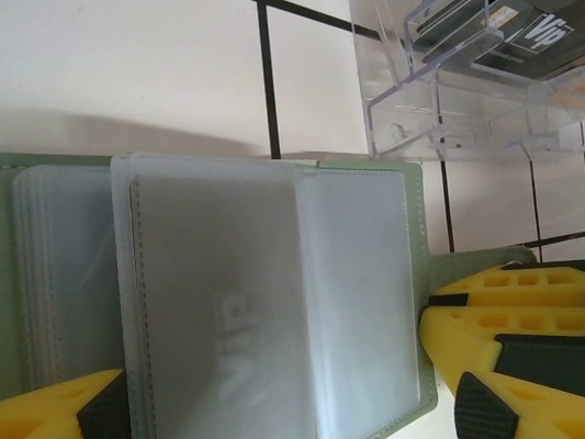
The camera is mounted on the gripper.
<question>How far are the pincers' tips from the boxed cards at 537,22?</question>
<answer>Something like 15.0 centimetres.</answer>
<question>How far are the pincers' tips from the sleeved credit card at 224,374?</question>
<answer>Something like 2.3 centimetres.</answer>
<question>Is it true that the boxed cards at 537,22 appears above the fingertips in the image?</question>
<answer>Yes.</answer>
